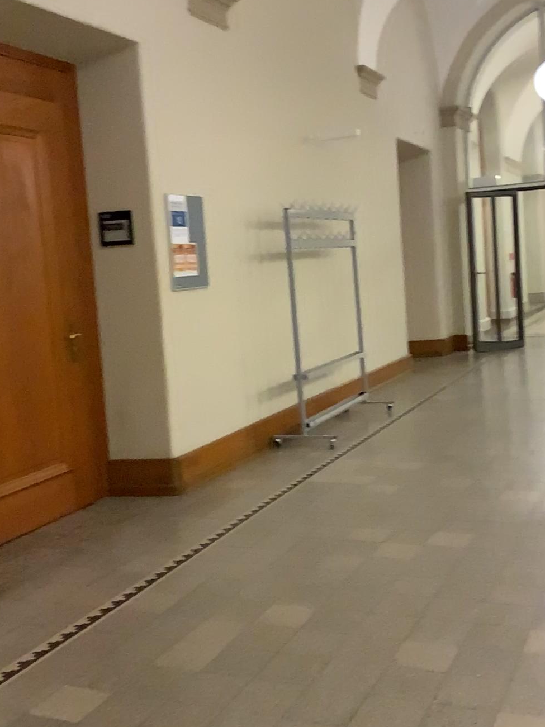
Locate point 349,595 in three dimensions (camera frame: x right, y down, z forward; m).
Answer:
(0.30, 0.91, 3.54)

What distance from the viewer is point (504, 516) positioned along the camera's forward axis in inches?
173

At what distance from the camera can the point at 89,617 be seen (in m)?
3.54

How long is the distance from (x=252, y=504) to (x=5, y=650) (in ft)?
6.34

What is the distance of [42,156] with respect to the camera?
16.3 feet

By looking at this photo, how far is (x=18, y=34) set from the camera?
15.1ft

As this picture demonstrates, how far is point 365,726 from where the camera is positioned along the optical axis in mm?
2586

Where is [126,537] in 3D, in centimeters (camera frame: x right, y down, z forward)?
(-73, 88, 456)

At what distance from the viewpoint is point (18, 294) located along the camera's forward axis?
15.8 ft

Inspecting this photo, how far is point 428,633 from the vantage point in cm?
314

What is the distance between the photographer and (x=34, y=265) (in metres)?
4.92

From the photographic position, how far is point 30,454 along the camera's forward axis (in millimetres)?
4856

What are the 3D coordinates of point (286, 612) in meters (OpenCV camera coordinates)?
(0.05, 0.94, 3.43)
